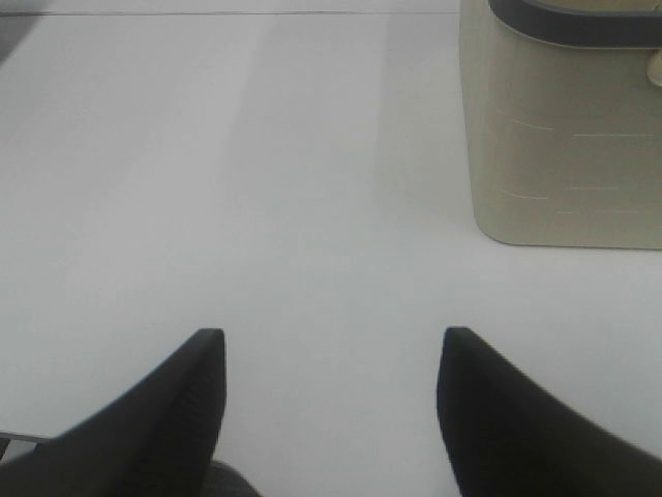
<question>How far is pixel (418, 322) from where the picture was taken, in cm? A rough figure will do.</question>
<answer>40</answer>
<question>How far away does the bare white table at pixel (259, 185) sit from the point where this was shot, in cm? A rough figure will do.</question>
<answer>50</answer>
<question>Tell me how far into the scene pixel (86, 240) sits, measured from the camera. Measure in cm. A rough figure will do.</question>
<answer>47</answer>
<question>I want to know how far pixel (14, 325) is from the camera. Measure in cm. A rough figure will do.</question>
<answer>42</answer>
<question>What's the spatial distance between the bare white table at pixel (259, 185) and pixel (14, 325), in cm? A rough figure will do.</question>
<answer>23</answer>
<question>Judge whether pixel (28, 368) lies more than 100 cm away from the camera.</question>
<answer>No</answer>
